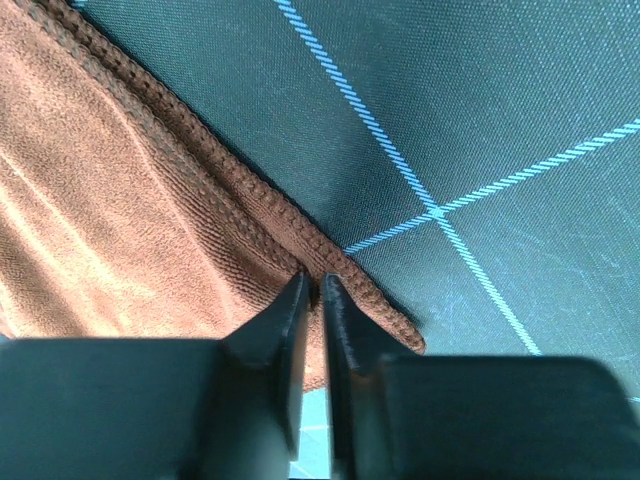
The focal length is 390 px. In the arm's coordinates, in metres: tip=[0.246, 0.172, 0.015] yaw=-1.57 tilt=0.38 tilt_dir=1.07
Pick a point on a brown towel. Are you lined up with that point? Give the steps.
Brown towel: at (138, 230)
Spot straight below the gripper: (315, 285)
Error right in the image ≈ -0.073 m
Error up in the image ≈ 0.011 m
Image right, in the arm's axes = (cos(yaw), sin(yaw)) = (cos(-1.57), sin(-1.57)) = (0.001, -1.000)
Image up, in the arm's axes = (-sin(yaw), cos(yaw)) = (1.000, 0.001)
Move = error right · image right + error up · image up = -0.073 · (0.001, -1.000) + 0.011 · (1.000, 0.001) = (0.011, 0.073) m
New position = tip + move = (0.246, 0.172) + (0.011, 0.073) = (0.257, 0.245) m
Distance to move = √(0.011² + 0.073²) = 0.074 m
Lined up (within 0.02 m)? 0.074 ≥ 0.02, so no
